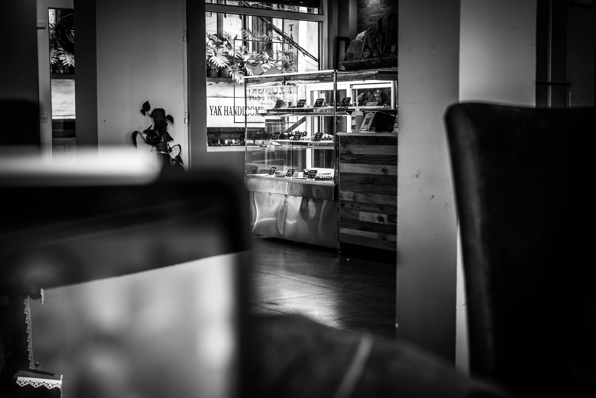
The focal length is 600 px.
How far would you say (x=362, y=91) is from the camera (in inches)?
285

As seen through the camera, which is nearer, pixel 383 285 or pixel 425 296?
pixel 425 296

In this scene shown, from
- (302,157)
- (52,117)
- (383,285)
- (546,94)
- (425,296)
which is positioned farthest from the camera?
(52,117)

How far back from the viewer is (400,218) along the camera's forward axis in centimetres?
283

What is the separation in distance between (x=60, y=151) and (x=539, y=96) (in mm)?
6650

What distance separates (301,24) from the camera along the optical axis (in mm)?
9555

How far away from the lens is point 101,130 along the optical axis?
6.48 meters

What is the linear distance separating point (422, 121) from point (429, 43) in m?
0.34

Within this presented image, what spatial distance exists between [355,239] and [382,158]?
2.86ft

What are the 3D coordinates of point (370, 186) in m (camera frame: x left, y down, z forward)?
(-0.69, -0.12, 5.71)

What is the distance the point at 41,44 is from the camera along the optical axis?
210 inches

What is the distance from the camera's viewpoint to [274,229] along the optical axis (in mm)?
6879

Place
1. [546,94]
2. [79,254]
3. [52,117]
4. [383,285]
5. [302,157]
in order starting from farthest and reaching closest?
[52,117] > [302,157] > [383,285] > [546,94] > [79,254]

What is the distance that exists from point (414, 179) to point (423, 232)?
244mm

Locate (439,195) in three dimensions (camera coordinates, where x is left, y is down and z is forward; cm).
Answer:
(-62, -1, 263)

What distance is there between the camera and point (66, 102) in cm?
920

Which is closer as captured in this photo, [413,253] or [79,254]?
[79,254]

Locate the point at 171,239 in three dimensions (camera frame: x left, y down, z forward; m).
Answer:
(0.12, 0.04, 0.56)

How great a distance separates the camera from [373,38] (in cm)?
791

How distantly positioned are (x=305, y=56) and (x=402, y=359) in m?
9.38

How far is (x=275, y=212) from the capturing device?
6.84m

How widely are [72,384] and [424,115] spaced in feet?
7.76

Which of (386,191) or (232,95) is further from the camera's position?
(232,95)
